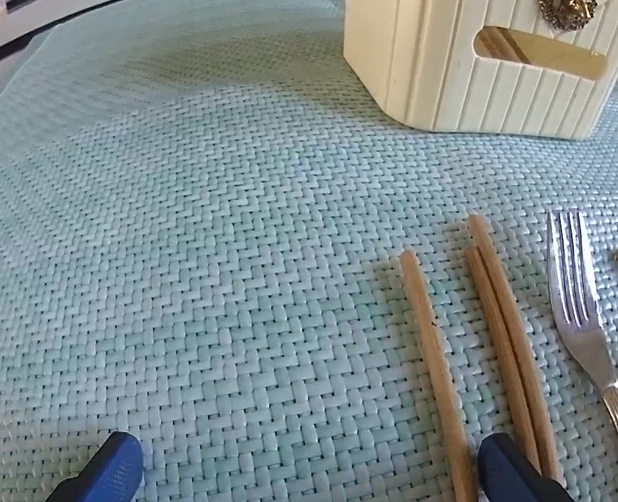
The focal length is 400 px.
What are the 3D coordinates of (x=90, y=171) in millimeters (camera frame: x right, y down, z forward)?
(-117, -48, 190)

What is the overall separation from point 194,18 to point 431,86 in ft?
0.965

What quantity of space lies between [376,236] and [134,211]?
106 millimetres

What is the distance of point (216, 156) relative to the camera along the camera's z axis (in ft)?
0.626

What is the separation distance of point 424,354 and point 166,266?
9.9 cm

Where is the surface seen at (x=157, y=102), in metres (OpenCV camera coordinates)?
(-0.096, -0.099, 0.231)

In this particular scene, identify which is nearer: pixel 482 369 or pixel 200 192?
pixel 482 369

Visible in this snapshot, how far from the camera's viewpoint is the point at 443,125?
0.198 metres

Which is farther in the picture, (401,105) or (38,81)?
(38,81)

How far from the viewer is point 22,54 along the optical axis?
39.2 centimetres

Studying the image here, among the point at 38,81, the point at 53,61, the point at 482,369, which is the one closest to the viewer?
the point at 482,369

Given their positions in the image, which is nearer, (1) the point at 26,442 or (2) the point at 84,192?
(1) the point at 26,442

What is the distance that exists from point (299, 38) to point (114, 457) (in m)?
0.316

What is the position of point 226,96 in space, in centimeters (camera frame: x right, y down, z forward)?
(-5.0, -9.7, 22.9)

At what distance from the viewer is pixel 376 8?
18.7cm

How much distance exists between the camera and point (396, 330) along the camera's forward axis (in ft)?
0.421

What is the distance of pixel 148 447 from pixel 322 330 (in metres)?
0.068

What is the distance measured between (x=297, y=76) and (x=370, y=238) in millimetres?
147

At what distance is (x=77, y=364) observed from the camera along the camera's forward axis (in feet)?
0.393

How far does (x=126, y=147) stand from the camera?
0.201 metres

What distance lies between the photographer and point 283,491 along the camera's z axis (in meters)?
0.095

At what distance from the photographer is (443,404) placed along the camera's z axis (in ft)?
0.358

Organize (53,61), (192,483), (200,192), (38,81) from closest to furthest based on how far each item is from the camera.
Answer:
(192,483) → (200,192) → (38,81) → (53,61)
